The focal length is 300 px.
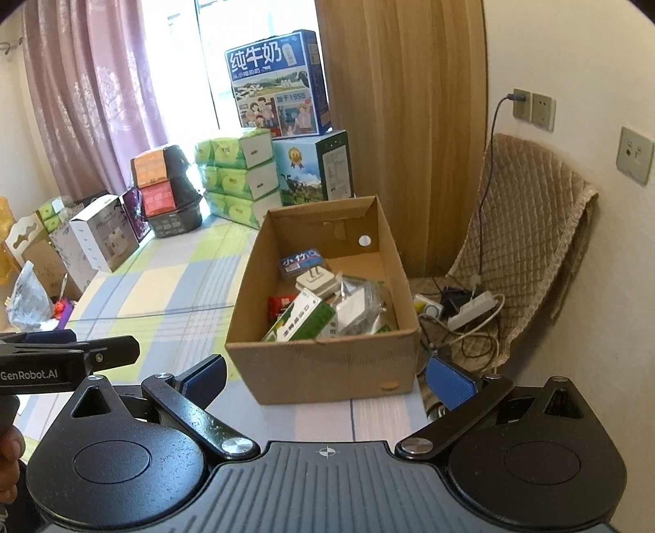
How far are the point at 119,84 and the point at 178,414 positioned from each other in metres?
1.99

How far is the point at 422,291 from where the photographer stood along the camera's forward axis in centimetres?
98.5

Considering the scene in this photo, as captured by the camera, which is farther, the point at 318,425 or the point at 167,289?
the point at 167,289

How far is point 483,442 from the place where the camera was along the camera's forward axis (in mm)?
54

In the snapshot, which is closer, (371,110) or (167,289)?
(167,289)

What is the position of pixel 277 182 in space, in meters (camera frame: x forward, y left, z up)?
(0.763, 0.124, 0.262)

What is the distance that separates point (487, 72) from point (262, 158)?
0.74 meters

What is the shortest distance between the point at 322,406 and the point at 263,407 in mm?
83

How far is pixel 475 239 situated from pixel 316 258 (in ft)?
1.94

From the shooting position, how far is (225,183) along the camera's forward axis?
2.489 feet

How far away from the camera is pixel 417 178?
0.91m

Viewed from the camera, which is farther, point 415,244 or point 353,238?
point 415,244

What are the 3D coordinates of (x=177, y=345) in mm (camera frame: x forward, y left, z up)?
(513, 272, -113)

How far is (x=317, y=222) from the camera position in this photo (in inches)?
23.19

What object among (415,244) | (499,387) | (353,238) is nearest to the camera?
(499,387)

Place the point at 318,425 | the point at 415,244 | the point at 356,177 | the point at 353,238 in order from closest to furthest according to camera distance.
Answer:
1. the point at 318,425
2. the point at 353,238
3. the point at 356,177
4. the point at 415,244

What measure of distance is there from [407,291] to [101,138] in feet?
6.41

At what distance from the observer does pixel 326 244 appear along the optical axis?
2.045 feet

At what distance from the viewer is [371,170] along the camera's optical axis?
887 millimetres

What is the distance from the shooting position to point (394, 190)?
93.4cm

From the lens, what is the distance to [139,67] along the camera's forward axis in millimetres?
1132

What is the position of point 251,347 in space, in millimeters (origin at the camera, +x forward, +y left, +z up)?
(319, 80, -68)

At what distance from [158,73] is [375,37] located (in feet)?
4.23
